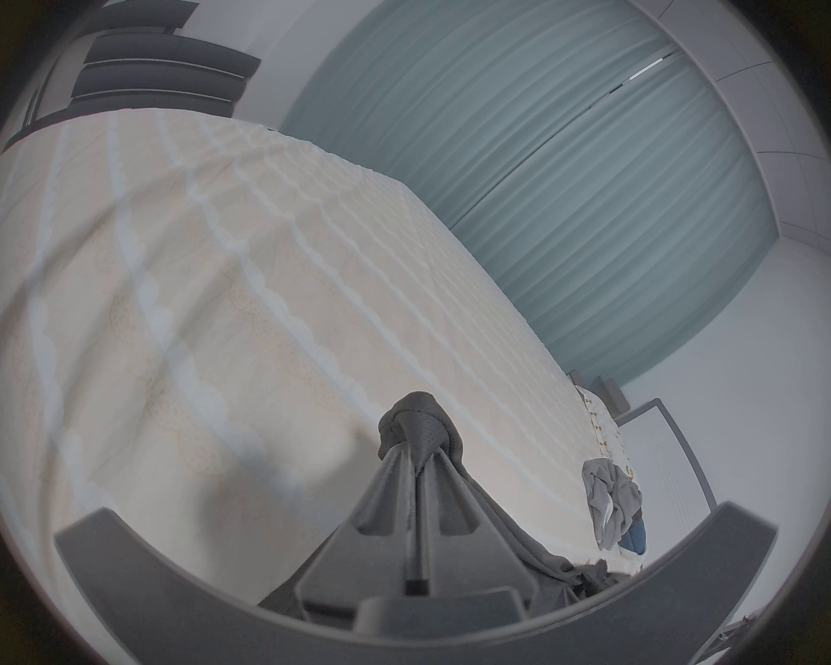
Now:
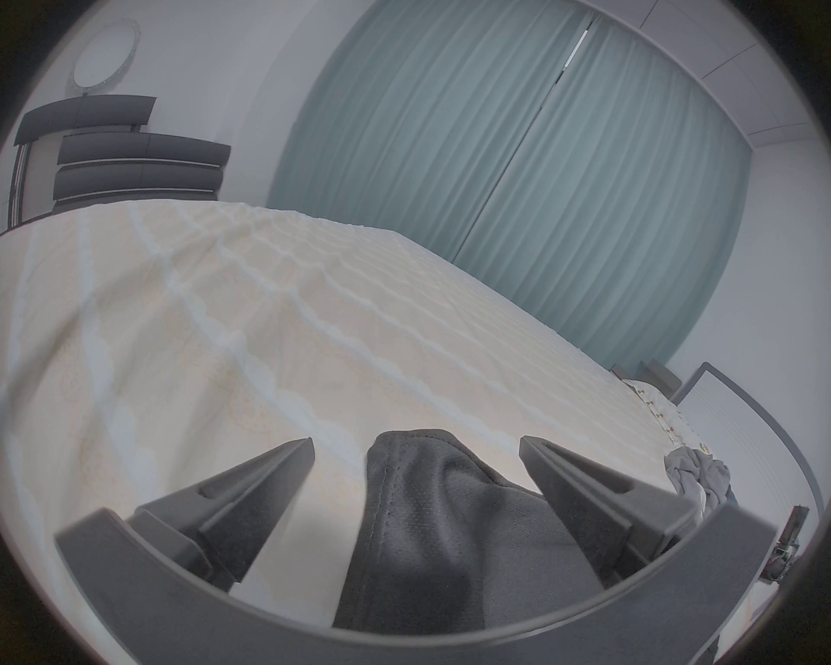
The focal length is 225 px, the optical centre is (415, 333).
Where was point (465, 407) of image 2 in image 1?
[405, 343]
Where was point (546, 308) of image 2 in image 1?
[527, 298]
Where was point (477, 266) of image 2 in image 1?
[474, 238]
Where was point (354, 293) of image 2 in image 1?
[342, 231]
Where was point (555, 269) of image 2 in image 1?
[547, 264]
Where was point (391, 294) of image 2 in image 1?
[375, 240]
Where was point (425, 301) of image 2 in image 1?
[405, 254]
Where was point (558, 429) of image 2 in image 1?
[484, 391]
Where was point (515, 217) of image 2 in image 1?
[524, 204]
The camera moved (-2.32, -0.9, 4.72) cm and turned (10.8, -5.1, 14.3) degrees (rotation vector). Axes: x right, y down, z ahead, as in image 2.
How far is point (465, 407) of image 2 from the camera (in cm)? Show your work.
Same point in image 1: (405, 343)
Lens distortion: small
Without the rotation = (405, 343) rotated by (-10.8, 5.1, -14.3) degrees = (433, 386)
Parallax in x = 433 - 465 = -32 px
Pixels from centre = 433 - 415 = 18 px
Depth = (focal length × move right - pixels from centre × move ahead) / parallax = (225 × (-2.32) - 18 × 4.72) / (-32) = (-522 - 84.96) / (-32) = -606.96 / (-32) = 19.0 cm
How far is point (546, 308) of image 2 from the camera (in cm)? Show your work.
Same point in image 1: (527, 298)
Lens distortion: too large to triangulate
Depth ≈ 130.8 cm
